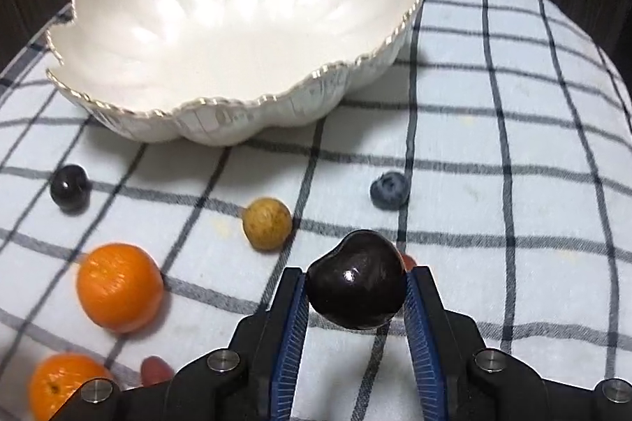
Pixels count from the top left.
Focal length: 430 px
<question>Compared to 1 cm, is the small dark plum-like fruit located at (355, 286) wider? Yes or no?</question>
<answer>yes</answer>
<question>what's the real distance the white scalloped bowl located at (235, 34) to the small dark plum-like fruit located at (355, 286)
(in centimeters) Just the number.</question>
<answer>29.7</answer>
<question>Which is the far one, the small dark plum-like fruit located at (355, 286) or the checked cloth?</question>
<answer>checked cloth</answer>
